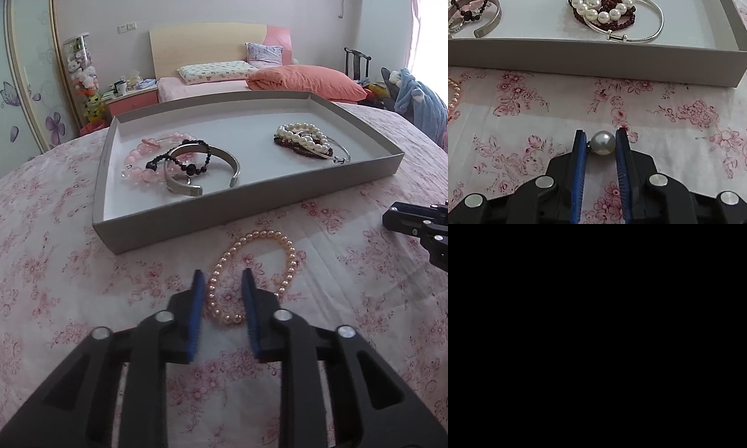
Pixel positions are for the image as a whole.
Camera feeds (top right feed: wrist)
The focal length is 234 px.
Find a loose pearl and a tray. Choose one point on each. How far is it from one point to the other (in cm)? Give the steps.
Loose pearl: pixel (602, 143), depth ≈ 11.7 cm
Tray: pixel (564, 60), depth ≈ 14.5 cm
Offset in the image plane ≈ 5.1 cm
Depth offset = 14.5 − 11.7 = 2.8 cm
Straight-line distance = √(offset in the image plane² + depth offset²) = √(5.1² + 2.8²) = 5.8 cm
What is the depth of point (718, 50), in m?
0.12
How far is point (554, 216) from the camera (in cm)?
6.5
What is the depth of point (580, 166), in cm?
9.0
